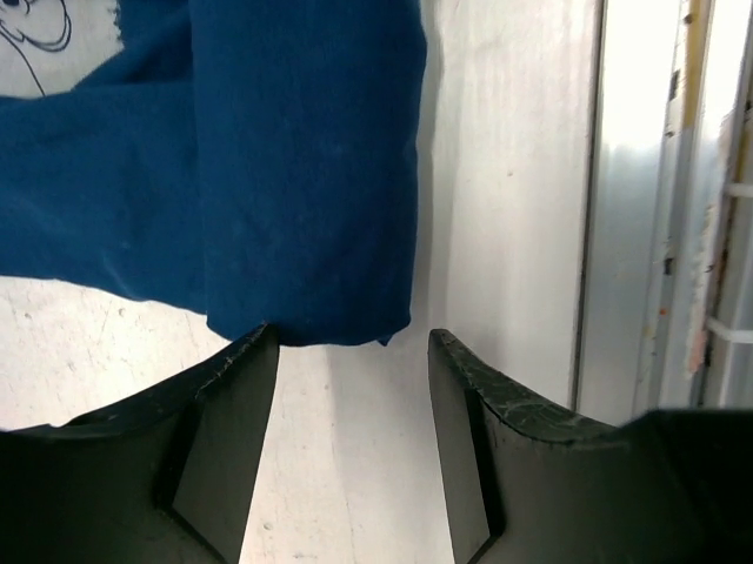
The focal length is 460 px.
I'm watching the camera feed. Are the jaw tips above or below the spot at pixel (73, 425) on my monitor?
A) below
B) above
B
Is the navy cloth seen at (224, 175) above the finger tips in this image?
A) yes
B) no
A
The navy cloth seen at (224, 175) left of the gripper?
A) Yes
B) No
A
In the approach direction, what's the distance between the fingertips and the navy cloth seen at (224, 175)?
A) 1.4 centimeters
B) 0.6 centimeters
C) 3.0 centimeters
C
